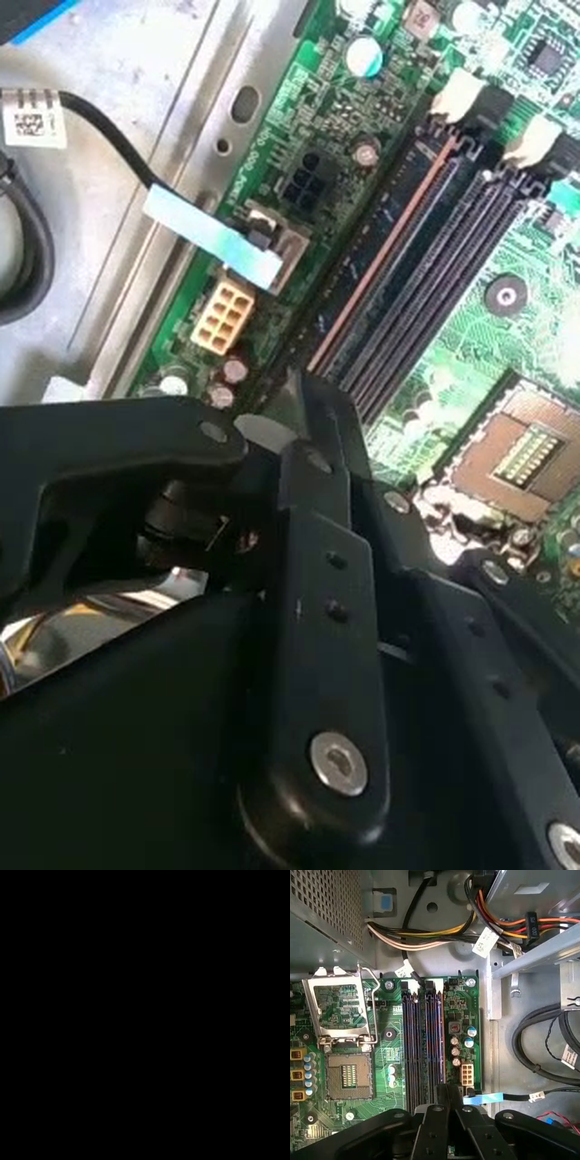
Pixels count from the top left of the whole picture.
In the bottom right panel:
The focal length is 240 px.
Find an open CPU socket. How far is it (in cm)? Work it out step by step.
Position in the image: (349, 1075)
Edge pixels: (349, 1054), (349, 1100)
Size in pixels = 1100 − 1054 = 46 px
Real size ≈ 4.1 cm
Distance = focal length × real size ÷ size in pixels = 240 × 4.1 ÷ 46 = 21.4 cm
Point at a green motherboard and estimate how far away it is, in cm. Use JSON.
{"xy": [392, 1103], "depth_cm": 21.7}
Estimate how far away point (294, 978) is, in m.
0.219
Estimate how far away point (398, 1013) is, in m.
0.213
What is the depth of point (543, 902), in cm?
17.1
